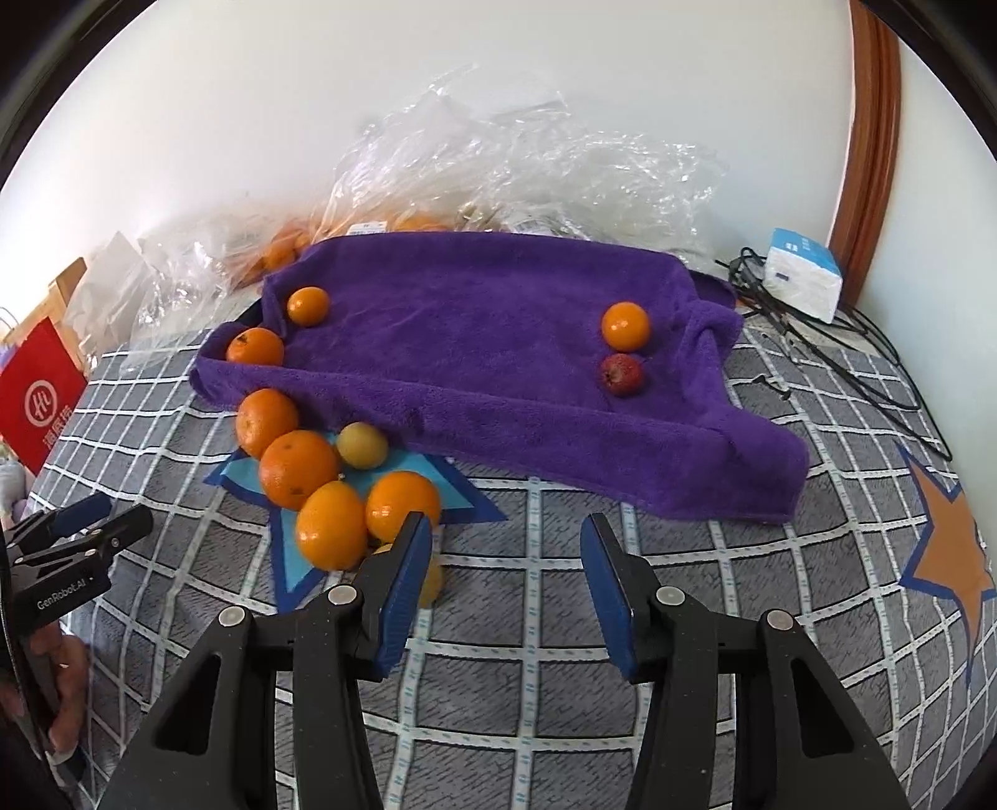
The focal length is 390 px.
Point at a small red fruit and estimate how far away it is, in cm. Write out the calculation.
Position in the image: (621, 373)
Edge pixels: (619, 353), (627, 395)
Size in pixels = √((627 − 619)² + (395 − 353)²) = 43 px
Actual size ≈ 2.3 cm
Distance = focal length × actual size ÷ size in pixels = 390 × 2.3 ÷ 43 = 20.9 cm
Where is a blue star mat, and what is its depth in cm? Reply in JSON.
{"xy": [461, 498], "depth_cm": 17.3}
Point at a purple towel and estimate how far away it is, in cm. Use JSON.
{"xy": [473, 361], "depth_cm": 23.0}
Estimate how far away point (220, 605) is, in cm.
12.4
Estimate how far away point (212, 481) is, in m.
0.174
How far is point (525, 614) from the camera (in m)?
0.135
